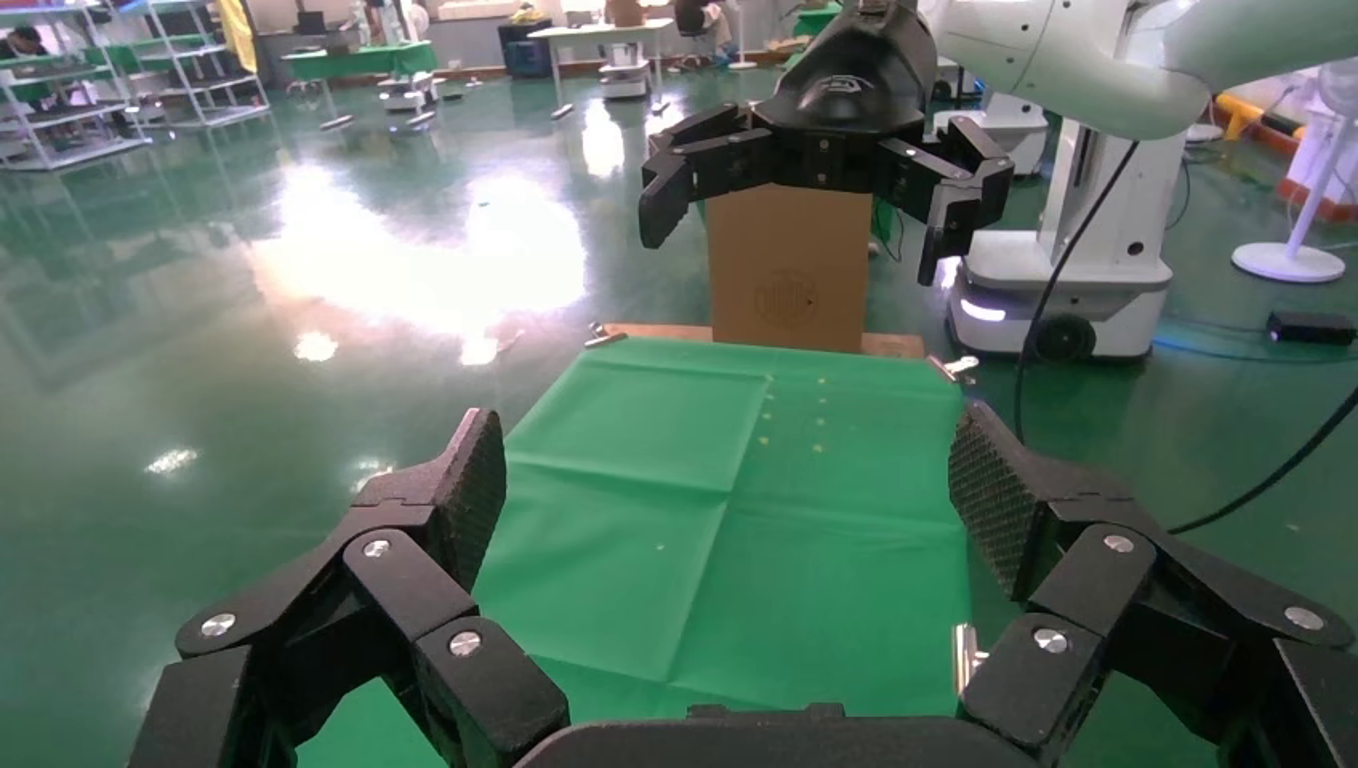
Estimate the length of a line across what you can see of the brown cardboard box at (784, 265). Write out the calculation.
Real size ≈ 33.5 cm
Edges: (710, 260), (867, 272)
Size in the image = √((867 − 710)² + (272 − 260)²) = 157 px
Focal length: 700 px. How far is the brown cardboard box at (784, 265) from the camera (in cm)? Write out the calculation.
Distance = focal length × real size / size in the image = 700 × 33.5 / 157 = 149.4 cm
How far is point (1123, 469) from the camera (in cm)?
169.4
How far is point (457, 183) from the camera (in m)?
3.907
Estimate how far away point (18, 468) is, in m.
1.961
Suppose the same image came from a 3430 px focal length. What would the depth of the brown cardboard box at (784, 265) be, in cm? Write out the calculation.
Distance = focal length × real size / size in the image = 3430 × 33.5 / 157 = 731.9 cm
